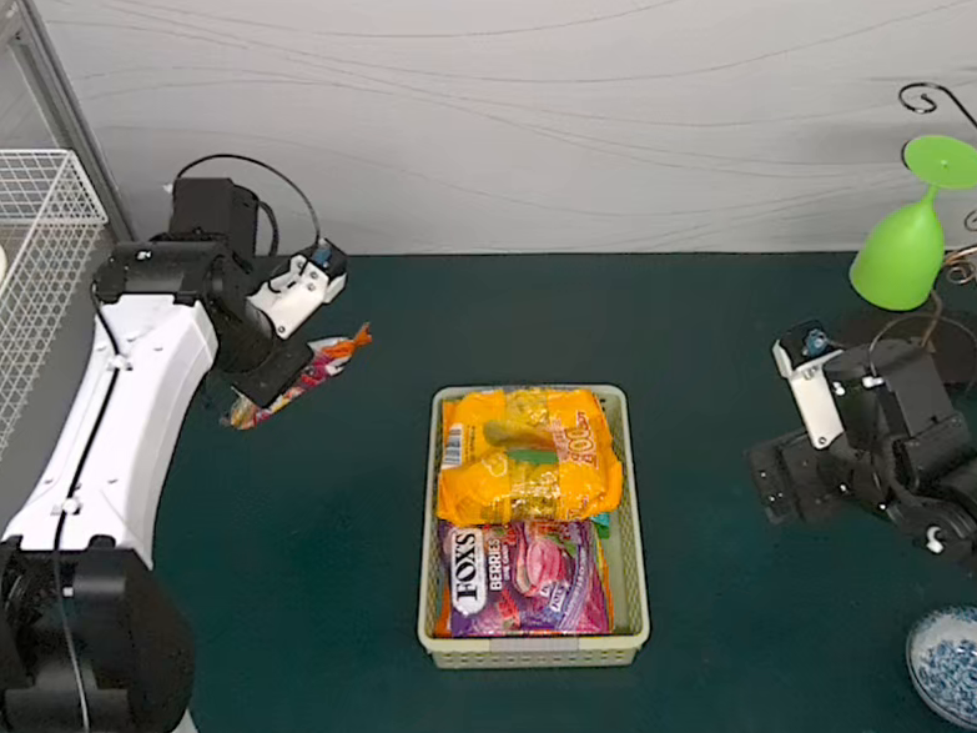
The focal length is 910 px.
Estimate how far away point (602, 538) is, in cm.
94.4
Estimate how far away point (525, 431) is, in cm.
95.2
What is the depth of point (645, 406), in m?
0.99
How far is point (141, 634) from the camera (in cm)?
46.1
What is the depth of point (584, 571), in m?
0.88
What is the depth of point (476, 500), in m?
0.88
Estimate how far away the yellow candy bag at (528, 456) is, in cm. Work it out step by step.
Real span: about 18.6 cm
Opposite edges: (437, 456), (620, 456)
Span in the image = 620 - 437 = 183 px
Depth = focal length * real span / span in the image = 910 * 18.6 / 183 = 92.5 cm
